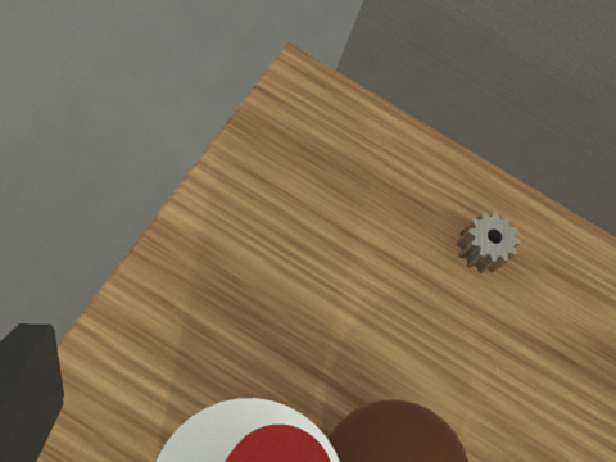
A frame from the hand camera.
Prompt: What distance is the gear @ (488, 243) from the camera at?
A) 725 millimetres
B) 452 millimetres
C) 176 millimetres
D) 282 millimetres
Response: B) 452 millimetres

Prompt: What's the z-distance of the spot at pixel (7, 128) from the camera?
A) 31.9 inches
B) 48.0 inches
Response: B) 48.0 inches

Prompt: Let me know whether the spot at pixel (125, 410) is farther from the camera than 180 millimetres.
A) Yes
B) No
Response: A) Yes

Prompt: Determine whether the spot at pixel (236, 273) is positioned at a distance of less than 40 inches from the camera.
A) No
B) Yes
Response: B) Yes

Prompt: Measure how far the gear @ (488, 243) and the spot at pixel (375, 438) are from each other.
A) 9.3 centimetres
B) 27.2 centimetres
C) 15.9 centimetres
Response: C) 15.9 centimetres

